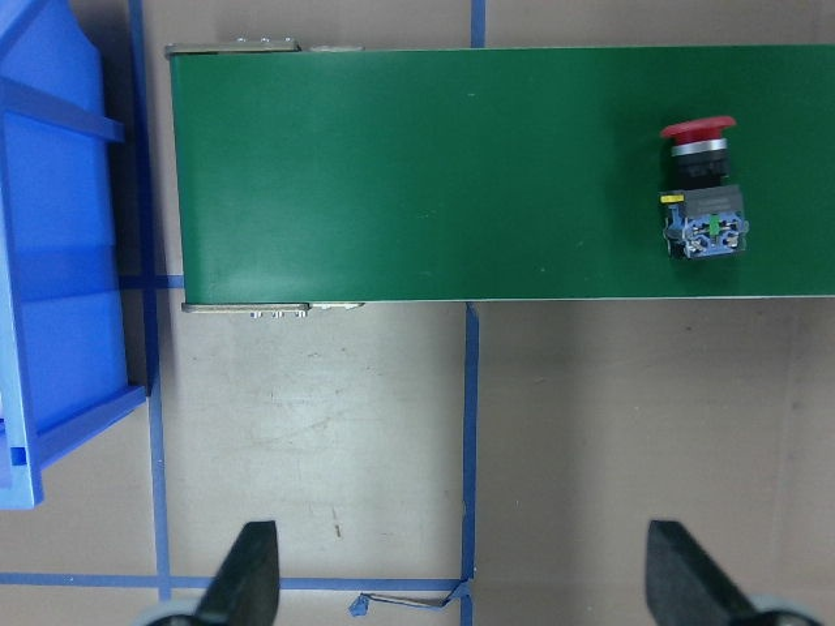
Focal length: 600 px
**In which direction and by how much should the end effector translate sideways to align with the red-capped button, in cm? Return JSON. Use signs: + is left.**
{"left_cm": -15.1}

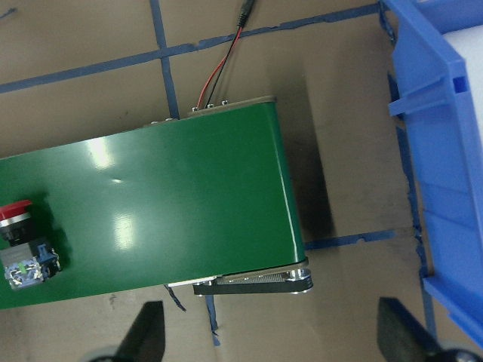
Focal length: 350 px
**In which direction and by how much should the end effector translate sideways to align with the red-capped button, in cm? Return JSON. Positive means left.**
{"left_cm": 22.7}

